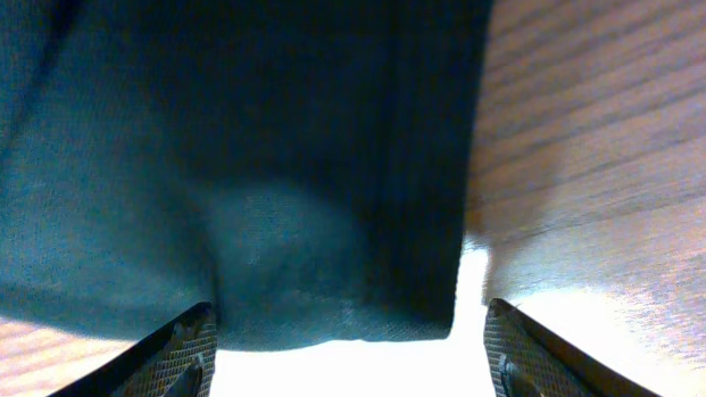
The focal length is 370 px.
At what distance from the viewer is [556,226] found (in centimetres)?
9.0

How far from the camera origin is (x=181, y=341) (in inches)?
3.01

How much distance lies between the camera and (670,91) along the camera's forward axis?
0.074 m

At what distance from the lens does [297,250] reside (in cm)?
10.0

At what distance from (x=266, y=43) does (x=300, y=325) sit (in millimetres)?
80

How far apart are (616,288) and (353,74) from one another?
86 mm

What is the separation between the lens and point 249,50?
0.253ft

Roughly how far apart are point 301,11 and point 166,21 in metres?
0.029

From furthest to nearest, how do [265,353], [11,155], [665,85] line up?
[265,353], [11,155], [665,85]

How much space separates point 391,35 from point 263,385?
120 mm

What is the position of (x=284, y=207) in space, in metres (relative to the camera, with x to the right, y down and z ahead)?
(-0.017, 0.002, 0.094)

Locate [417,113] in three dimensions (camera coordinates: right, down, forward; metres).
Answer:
(0.014, -0.019, 0.081)

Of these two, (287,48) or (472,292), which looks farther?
(472,292)

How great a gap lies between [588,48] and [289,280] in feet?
0.293

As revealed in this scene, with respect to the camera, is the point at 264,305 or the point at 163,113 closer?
the point at 163,113

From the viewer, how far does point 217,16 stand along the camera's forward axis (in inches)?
2.95

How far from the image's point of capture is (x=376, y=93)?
80mm

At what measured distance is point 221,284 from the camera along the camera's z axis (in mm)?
108

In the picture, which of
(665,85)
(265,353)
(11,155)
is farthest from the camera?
(265,353)

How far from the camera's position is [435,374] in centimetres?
11.6

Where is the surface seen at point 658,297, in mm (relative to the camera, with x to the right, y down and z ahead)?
(78, 25, 95)

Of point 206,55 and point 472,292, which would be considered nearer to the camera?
point 206,55

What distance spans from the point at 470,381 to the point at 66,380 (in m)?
0.156
